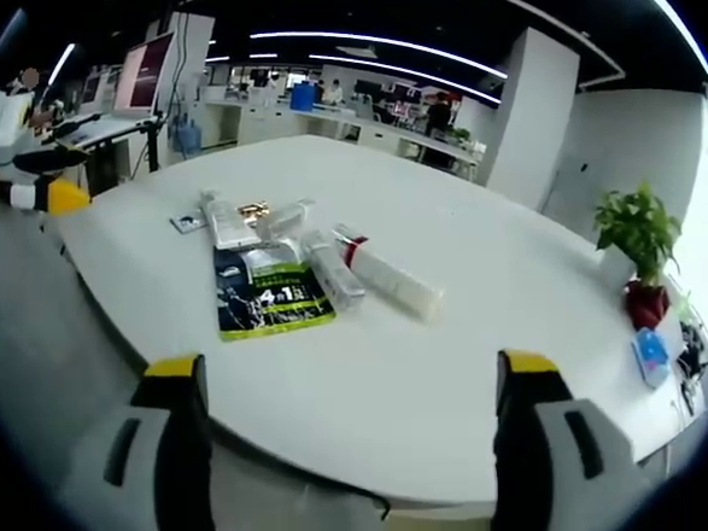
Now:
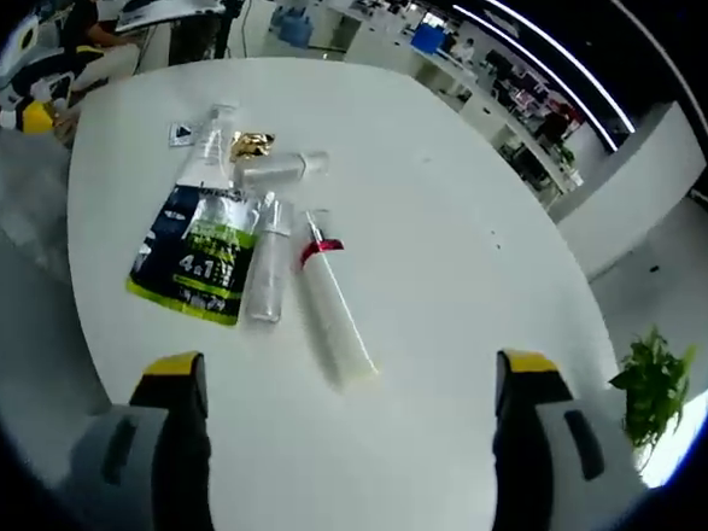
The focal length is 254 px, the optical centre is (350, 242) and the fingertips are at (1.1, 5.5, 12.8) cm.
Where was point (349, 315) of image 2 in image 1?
[401, 271]
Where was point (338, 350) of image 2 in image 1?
[408, 298]
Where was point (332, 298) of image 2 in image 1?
[385, 269]
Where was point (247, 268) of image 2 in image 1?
[316, 279]
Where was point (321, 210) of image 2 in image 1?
[339, 225]
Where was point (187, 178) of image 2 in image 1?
[225, 242]
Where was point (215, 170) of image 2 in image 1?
[242, 232]
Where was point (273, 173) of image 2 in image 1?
[288, 220]
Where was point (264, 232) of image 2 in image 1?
[314, 250]
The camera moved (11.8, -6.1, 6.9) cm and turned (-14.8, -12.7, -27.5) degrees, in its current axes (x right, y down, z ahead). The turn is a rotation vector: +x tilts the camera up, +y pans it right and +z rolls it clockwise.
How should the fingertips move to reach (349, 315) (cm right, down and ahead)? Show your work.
Same point in image 1: (401, 271)
Lens distortion: small
With the camera's turn undone = (401, 271) rotated by (14.8, 12.7, 27.5) degrees = (456, 243)
Parallax in x = 456 - 349 = 107 px
Pixels from centre = 456 - 350 = 106 px
Depth = (focal length × move right - pixels from centre × move ahead) / parallax = (254 × 11.8 - 106 × 6.9) / 107 = (2997.2 - 731.4) / 107 = 2265.8 / 107 = 21.2 cm
Right of the camera ≈ -0.2 cm
Down from the camera ≈ 6.4 cm
Offset = (right, down, depth) - fingertips = (-0.2, 6.4, 21.2) - (1.1, 5.5, 12.8) = (-1.3, 0.9, 8.4) cm
Between the fingers? no
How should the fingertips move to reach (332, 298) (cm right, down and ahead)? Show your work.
Same point in image 1: (385, 269)
Lens distortion: small
With the camera's turn undone = (385, 269) rotated by (14.8, 12.7, 27.5) degrees = (441, 233)
Parallax in x = 441 - 332 = 109 px
Pixels from centre = 441 - 350 = 91 px
Depth = (focal length × move right - pixels from centre × move ahead) / parallax = (254 × 11.8 - 91 × 6.9) / 109 = (2997.2 - 627.9) / 109 = 2369.3 / 109 = 21.7 cm
Right of the camera = (x - centre x) × depth / focal length = (332 - 350) × 21.7 / 254 = -1.5 cm
Down from the camera = (y - centre y) × depth / focal length = (298 - 242) × 21.7 / 254 = 4.8 cm
Offset = (right, down, depth) - fingertips = (-1.5, 4.8, 21.7) - (1.1, 5.5, 12.8) = (-2.6, -0.7, 8.9) cm
Between the fingers? no
